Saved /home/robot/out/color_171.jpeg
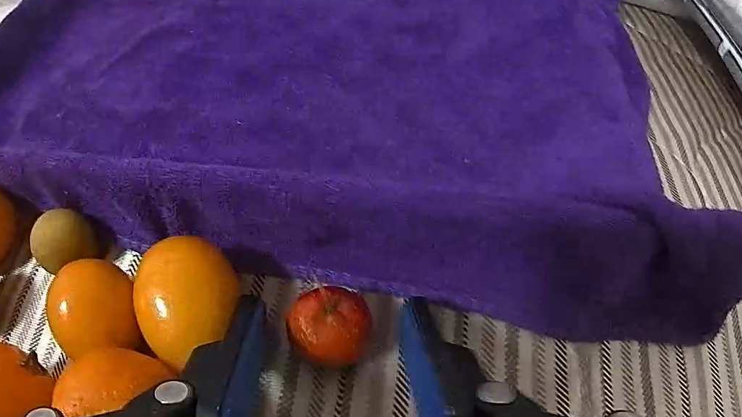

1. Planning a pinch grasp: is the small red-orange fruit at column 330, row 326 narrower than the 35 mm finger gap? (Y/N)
Y
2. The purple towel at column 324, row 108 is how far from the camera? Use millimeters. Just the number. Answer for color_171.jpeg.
176
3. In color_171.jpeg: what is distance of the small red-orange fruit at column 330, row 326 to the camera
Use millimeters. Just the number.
111
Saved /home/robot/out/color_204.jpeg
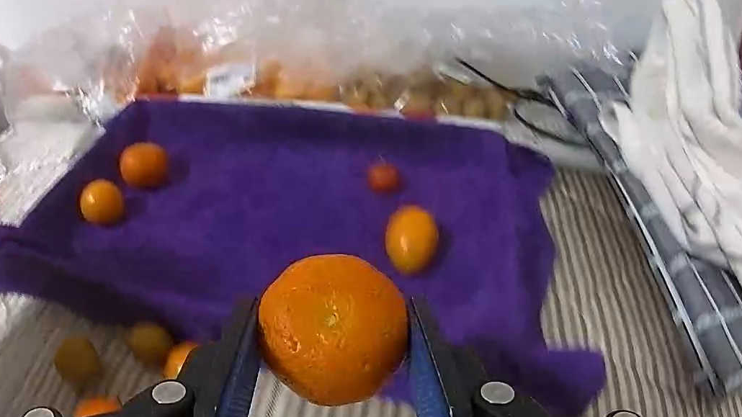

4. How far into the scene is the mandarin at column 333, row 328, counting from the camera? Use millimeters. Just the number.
100
